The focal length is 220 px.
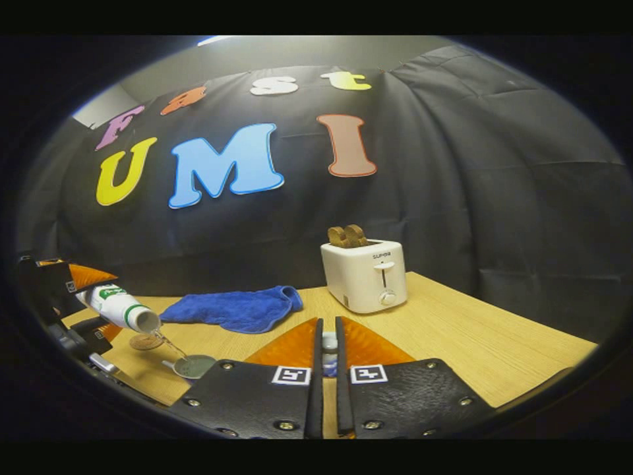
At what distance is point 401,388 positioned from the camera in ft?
0.167

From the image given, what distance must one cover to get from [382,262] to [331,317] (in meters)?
0.179

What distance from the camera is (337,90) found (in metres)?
0.619

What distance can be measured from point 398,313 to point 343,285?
0.430 ft

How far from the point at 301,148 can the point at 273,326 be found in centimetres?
56.1

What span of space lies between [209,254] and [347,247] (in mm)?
440

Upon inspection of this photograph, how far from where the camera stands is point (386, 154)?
61.6 cm

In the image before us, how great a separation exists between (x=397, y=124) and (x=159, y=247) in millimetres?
984

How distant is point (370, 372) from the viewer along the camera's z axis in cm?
6.4

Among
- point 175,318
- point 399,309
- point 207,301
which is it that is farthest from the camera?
point 207,301

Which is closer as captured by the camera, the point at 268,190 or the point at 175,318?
the point at 175,318

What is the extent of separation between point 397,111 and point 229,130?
61.2 centimetres

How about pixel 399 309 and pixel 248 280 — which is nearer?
pixel 399 309

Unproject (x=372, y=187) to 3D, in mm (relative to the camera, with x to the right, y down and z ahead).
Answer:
(172, -176, 619)

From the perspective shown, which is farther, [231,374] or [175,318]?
[175,318]

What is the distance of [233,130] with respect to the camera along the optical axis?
0.587 meters

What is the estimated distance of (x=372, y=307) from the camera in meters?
0.378

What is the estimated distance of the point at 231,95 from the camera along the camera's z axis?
0.596 m

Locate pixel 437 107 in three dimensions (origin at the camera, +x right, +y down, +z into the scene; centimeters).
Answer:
(43.4, -53.4, 52.4)

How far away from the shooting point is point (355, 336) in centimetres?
10.6

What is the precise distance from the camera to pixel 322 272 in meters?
0.644

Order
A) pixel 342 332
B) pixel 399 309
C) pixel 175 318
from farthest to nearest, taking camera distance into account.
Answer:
pixel 175 318 > pixel 399 309 > pixel 342 332

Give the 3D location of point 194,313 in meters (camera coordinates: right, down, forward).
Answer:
(-0.321, 0.225, 0.452)
